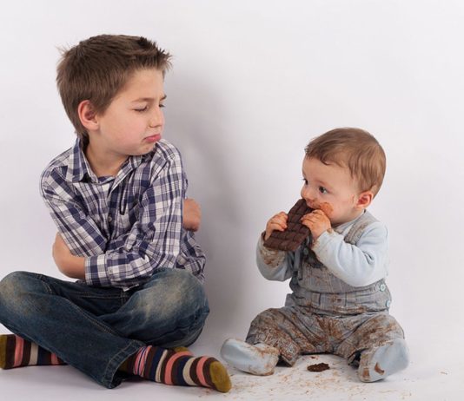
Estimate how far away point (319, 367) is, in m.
2.45
